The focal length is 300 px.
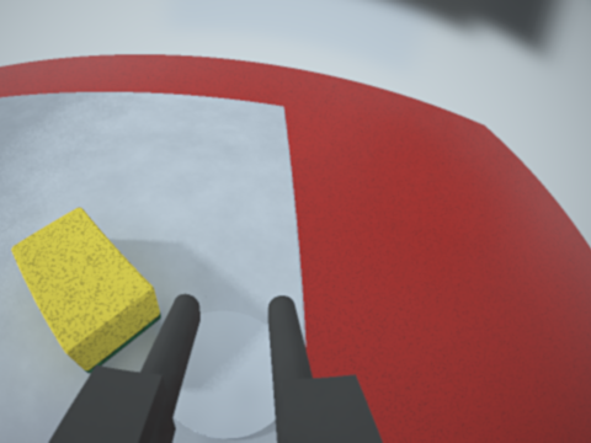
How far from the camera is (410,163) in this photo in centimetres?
238.9

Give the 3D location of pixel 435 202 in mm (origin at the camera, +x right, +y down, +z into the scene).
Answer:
(1027, -137, 2022)

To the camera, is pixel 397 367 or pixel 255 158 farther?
pixel 397 367

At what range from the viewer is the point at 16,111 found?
1.160 feet

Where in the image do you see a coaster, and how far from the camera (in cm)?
(228,378), 17.1 cm

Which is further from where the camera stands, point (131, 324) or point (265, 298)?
point (265, 298)

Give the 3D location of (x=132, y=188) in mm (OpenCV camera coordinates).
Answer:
(-171, -35, 279)

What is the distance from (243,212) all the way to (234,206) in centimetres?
1.2

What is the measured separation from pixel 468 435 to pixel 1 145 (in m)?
1.64

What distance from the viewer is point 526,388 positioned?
1048 millimetres

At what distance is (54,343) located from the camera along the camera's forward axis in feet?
0.49

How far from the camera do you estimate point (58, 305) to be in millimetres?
135

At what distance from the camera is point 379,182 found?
201.4 cm

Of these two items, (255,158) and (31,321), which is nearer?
(31,321)

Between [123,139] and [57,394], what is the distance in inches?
12.73

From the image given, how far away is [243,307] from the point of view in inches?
8.54

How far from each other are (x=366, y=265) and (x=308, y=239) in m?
0.31

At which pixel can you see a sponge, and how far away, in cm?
[85,288], 15.0 cm

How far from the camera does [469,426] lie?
0.89 metres
